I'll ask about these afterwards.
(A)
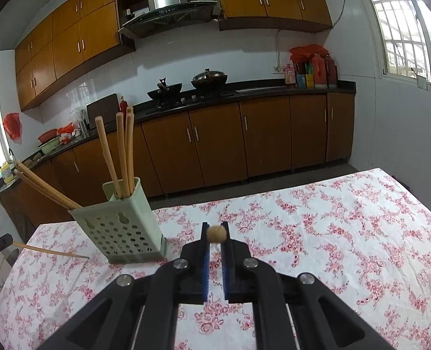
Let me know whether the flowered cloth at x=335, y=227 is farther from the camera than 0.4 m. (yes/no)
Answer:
No.
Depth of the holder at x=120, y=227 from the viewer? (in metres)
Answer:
0.24
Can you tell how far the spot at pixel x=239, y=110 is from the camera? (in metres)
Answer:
1.29
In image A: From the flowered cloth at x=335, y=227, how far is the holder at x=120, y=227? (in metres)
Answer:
0.37
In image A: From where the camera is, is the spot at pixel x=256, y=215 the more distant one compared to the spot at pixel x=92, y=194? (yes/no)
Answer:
No.
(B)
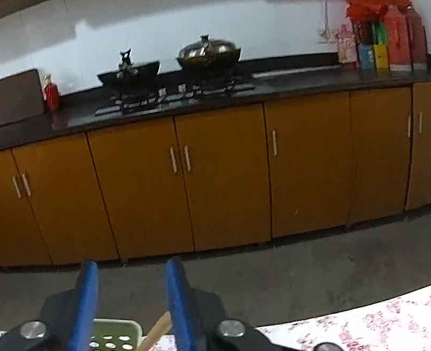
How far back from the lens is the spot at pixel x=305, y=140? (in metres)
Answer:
1.39
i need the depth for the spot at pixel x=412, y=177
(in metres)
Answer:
1.50
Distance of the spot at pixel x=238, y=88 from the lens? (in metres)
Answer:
1.43
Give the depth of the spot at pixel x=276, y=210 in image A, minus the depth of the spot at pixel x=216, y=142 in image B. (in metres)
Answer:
-0.99
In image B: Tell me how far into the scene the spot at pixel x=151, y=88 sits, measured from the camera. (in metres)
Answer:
1.49
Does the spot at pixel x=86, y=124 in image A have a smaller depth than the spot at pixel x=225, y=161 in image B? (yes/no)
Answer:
No.
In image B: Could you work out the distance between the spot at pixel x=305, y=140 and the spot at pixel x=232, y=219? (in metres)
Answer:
0.48
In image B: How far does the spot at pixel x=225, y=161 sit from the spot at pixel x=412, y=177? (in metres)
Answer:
1.02
